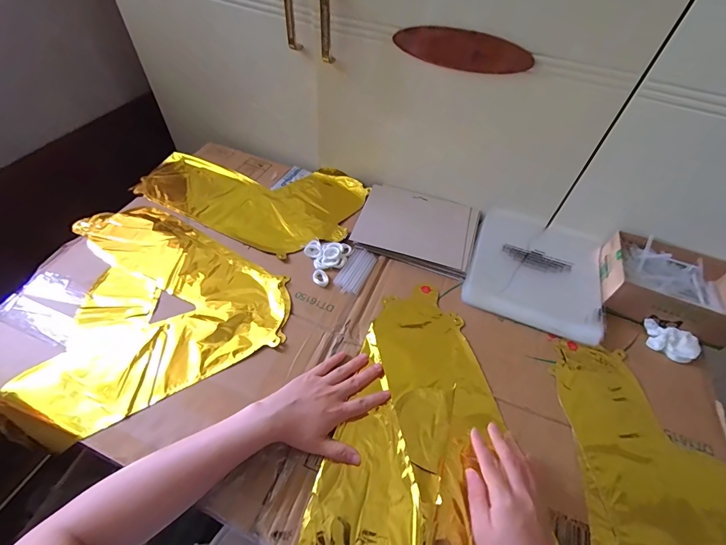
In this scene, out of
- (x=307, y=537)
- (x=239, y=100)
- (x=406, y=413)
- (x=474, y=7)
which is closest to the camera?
(x=307, y=537)

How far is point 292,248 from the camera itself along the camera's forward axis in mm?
607

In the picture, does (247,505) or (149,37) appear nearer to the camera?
(247,505)

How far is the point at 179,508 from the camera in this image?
36.0 cm

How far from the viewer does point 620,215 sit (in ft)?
1.97

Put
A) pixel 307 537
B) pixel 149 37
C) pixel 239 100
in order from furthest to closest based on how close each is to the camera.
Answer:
pixel 239 100 → pixel 149 37 → pixel 307 537

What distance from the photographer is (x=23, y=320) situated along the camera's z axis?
0.50 metres

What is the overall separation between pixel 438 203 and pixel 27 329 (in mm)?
683

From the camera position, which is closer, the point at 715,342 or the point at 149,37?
the point at 715,342

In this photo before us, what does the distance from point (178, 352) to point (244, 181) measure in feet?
1.24

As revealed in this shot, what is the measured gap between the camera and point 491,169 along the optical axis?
0.67 metres

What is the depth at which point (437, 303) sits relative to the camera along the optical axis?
1.833ft

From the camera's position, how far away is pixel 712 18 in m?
0.52

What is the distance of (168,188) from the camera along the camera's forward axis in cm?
69.4

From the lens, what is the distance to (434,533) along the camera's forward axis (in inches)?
14.88

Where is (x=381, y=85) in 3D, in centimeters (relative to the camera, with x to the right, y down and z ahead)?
(3.3, -33.1, 62.8)

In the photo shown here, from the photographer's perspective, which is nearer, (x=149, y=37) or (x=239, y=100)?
(x=149, y=37)

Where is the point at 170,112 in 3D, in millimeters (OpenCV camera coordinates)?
(-554, -460, 1021)

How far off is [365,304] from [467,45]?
1.310 ft

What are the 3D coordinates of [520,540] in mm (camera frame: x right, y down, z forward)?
(144, 244, 324)

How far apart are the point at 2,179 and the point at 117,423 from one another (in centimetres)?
69.6

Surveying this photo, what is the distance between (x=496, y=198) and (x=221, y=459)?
611 millimetres

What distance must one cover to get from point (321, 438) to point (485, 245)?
416mm
